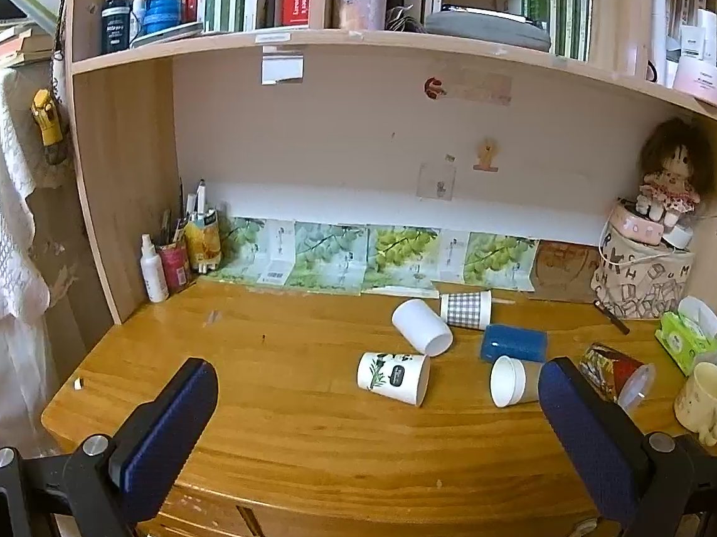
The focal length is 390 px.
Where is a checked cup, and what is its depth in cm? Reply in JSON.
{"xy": [466, 309], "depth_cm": 62.4}
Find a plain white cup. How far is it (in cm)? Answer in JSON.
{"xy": [421, 327], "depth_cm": 57.6}
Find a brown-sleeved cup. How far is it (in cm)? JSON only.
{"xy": [509, 381], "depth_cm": 47.2}
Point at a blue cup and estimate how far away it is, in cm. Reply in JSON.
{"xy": [515, 343], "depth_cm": 53.8}
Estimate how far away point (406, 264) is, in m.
0.82
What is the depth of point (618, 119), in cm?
64.0
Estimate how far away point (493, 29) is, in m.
0.38
